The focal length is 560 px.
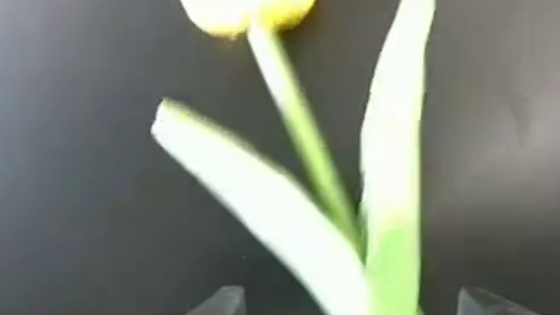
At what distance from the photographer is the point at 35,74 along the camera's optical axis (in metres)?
0.165

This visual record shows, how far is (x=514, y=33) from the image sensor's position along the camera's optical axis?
0.477 feet

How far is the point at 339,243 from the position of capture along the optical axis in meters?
0.134

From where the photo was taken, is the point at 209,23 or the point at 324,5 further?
the point at 324,5

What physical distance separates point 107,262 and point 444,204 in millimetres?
95

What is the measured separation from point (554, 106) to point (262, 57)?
7.6 cm

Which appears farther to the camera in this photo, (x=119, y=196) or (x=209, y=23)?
(x=119, y=196)

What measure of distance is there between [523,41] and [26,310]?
15.7 centimetres

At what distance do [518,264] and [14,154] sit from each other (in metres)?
0.144

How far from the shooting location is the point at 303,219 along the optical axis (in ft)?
0.439

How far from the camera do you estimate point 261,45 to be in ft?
0.463

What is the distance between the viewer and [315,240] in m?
0.133

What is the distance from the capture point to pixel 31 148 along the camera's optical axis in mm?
164

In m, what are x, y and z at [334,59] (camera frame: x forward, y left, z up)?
(0.152, -0.015, 0.026)

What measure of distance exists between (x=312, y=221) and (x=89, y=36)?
0.084 meters

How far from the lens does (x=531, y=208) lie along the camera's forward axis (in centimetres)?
14.1

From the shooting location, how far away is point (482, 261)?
0.467 feet

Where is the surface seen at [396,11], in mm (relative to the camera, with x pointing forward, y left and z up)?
(150, -31, 39)

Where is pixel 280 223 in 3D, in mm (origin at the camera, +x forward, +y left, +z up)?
(134, 0, -16)
